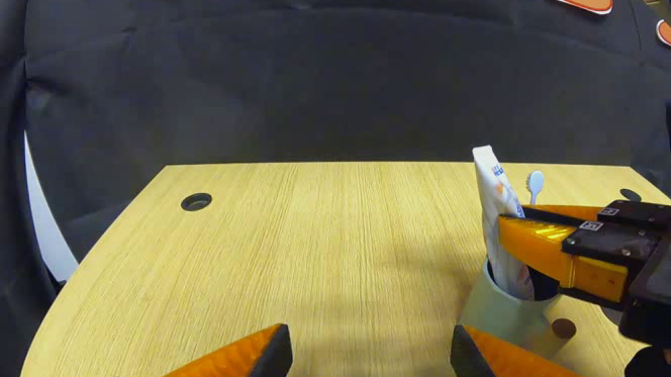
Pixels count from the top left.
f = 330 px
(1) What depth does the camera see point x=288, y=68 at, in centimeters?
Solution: 48.7
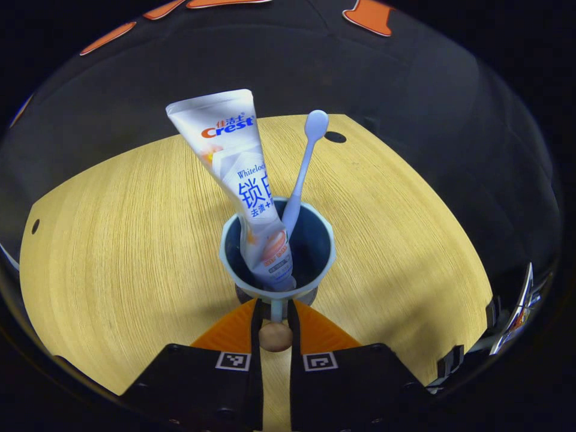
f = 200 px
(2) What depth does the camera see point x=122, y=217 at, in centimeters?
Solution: 21.9
